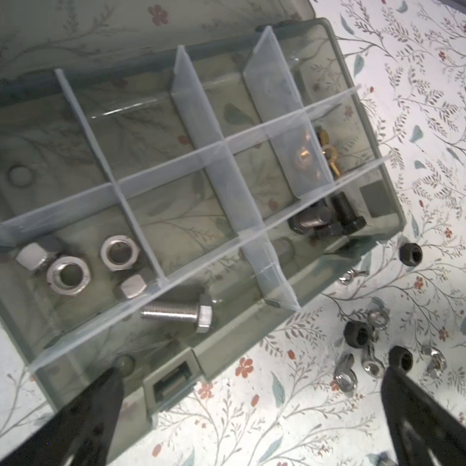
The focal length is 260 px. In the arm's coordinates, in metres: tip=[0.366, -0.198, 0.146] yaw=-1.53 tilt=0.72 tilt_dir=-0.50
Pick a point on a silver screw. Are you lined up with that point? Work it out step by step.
Silver screw: pixel (179, 313)
Where the gripper would land, going straight down: (191, 325)
Gap right in the picture ≈ -0.010 m
Gap up in the picture ≈ 0.008 m
Picture right, in the arm's axes = (cos(yaw), sin(yaw)) = (cos(-1.53), sin(-1.53)) = (0.041, -0.999)
Picture up, in the arm's axes = (-sin(yaw), cos(yaw)) = (0.999, 0.041)
Move = gap right × picture right + gap up × picture up = -0.010 × (0.041, -0.999) + 0.008 × (0.999, 0.041) = (0.008, 0.010) m
Goal = tip + move = (0.366, -0.198) + (0.008, 0.010) = (0.374, -0.188) m
Distance to move = √(0.008² + 0.010²) = 0.013 m
Lined up (within 0.02 m)? 0.013 < 0.02, so yes
